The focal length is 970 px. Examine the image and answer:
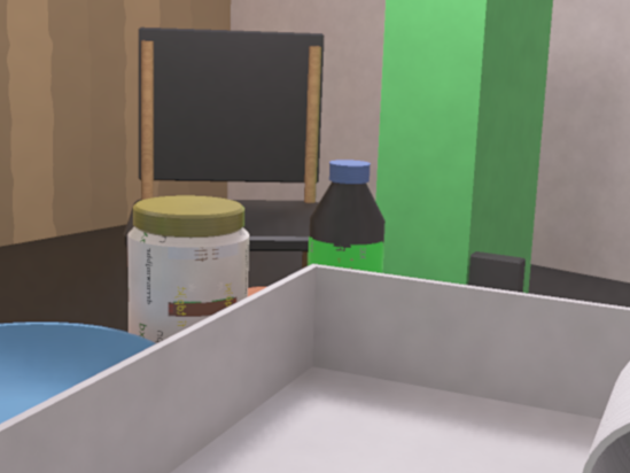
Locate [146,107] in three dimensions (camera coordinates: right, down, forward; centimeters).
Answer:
(-38.1, -29.2, 220.1)

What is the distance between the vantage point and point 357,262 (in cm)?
70.4

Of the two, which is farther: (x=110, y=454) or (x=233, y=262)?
(x=233, y=262)

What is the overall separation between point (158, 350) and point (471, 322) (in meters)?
0.228

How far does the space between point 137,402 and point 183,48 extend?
1.808 meters

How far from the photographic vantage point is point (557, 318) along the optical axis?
60.5 centimetres

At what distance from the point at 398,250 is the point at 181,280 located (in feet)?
4.854

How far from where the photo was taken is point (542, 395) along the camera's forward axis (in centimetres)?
61.8

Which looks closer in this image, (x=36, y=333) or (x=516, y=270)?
(x=36, y=333)

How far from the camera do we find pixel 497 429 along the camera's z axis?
0.583 meters

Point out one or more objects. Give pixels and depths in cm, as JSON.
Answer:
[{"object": "jar", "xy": [184, 263], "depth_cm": 61.8}]

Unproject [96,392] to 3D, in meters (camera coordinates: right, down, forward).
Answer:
(-0.099, 0.070, 0.440)

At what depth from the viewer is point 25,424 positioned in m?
0.396

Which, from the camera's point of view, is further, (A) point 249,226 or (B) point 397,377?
(A) point 249,226

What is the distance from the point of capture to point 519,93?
219.3cm

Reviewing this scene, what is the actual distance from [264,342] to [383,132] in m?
1.482

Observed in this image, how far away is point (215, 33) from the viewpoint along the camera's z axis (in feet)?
7.210

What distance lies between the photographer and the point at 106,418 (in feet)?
1.474
